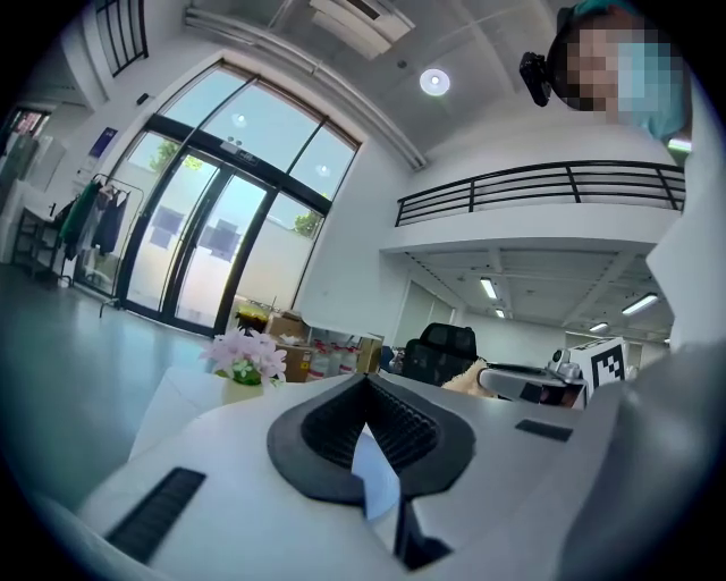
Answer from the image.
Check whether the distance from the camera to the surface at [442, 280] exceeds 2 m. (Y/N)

Y

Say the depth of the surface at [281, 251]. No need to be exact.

~2.4 m

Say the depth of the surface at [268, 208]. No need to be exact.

~2.2 m

